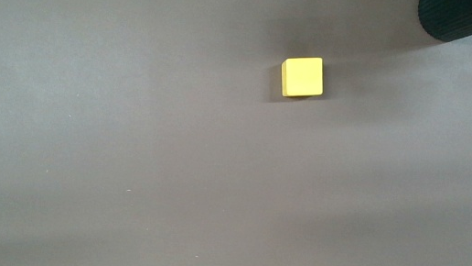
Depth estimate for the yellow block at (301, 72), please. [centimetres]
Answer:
47.9 centimetres.
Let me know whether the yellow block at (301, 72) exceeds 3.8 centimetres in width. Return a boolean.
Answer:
True
